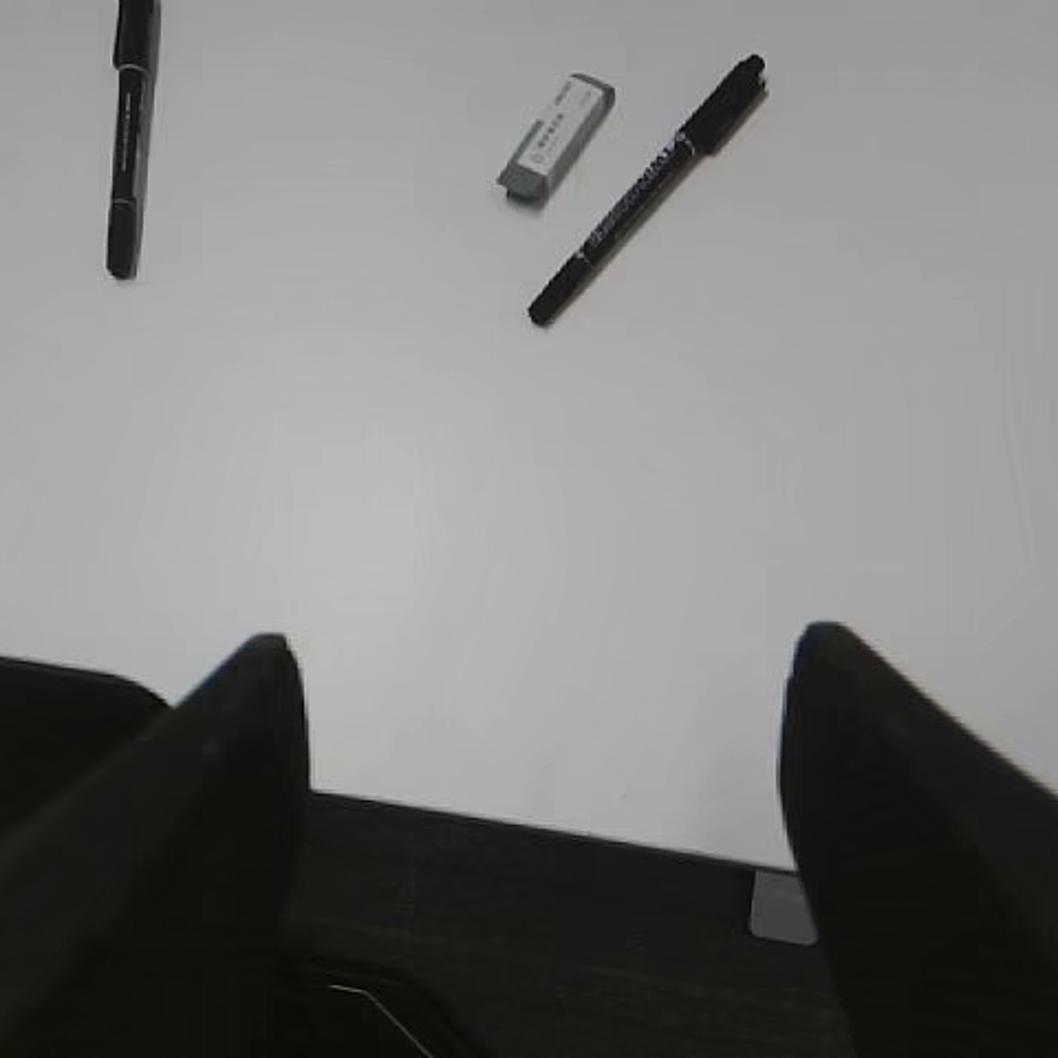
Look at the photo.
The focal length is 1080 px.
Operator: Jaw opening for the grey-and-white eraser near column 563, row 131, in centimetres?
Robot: 1.9 centimetres
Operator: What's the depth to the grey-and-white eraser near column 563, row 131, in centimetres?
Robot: 39.3 centimetres
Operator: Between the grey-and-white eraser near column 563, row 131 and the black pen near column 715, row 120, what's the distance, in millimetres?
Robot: 55 millimetres
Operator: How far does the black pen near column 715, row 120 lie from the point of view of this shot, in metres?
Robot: 0.395 metres
